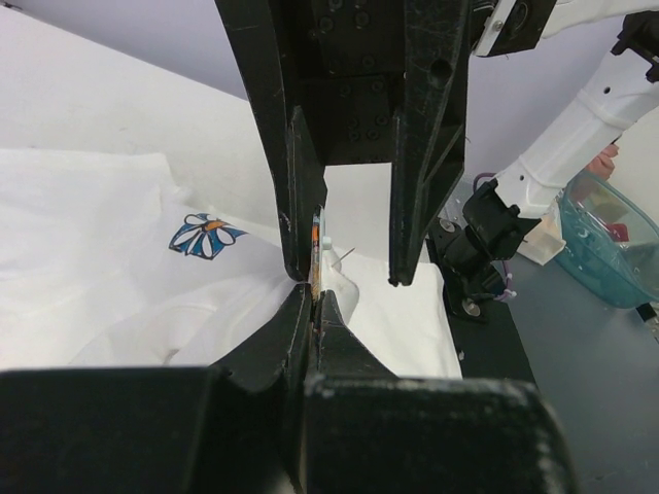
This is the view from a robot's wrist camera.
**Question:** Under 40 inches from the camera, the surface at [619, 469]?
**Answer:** yes

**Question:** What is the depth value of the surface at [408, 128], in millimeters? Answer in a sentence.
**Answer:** The range from the camera to the surface at [408, 128] is 146 millimeters.

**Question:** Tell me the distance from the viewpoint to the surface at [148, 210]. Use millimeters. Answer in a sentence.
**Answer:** The estimated depth of the surface at [148, 210] from the camera is 451 millimeters.

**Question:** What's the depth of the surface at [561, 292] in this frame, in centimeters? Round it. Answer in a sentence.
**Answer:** Relative to the camera, the surface at [561, 292] sits at a depth of 72 centimeters.

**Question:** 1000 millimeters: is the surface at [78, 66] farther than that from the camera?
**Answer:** no

